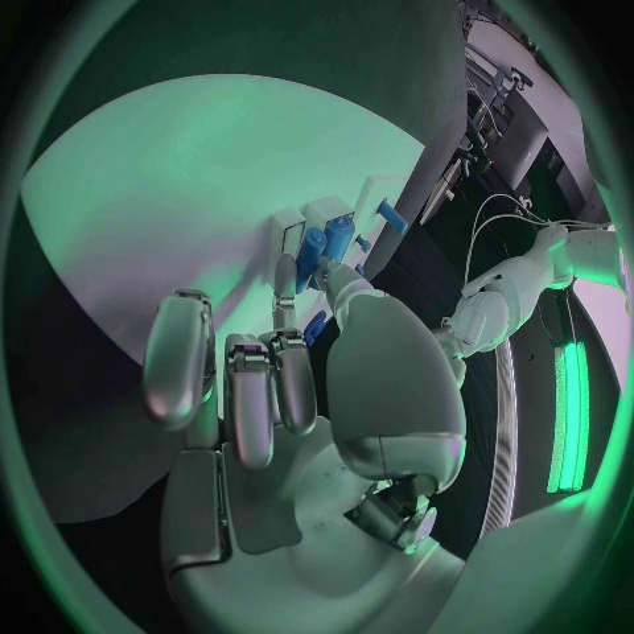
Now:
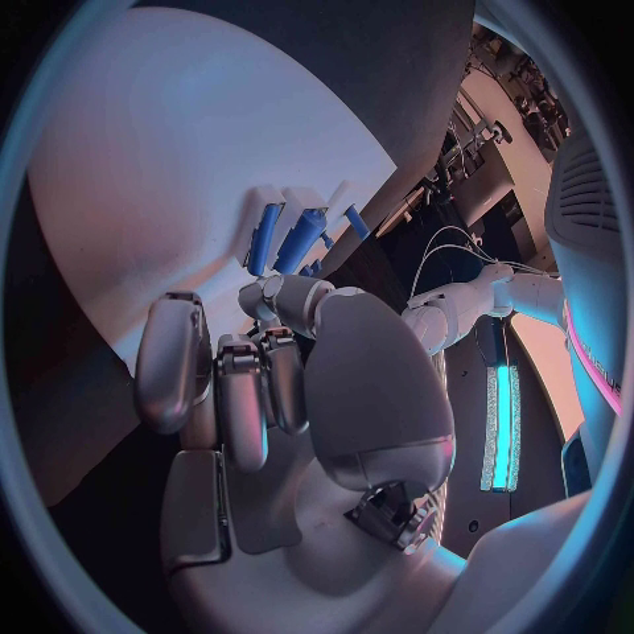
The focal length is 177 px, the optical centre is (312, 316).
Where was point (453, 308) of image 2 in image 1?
[512, 288]
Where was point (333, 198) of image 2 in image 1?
[360, 200]
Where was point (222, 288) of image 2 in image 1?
[262, 315]
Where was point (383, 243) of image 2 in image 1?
[429, 230]
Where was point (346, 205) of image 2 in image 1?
[377, 202]
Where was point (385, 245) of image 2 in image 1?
[431, 231]
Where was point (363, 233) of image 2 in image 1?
[401, 226]
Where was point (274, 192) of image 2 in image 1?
[292, 214]
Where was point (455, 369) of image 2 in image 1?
[521, 355]
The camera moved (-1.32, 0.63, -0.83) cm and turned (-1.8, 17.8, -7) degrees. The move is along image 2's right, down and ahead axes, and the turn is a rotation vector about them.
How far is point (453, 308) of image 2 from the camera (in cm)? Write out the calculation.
Match in image 1: (512, 288)
Lens distortion: too large to triangulate
Depth ~ 31.0 cm
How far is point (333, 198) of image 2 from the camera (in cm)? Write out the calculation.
Match in image 1: (360, 200)
Lens distortion: too large to triangulate
Depth ~ 18.1 cm
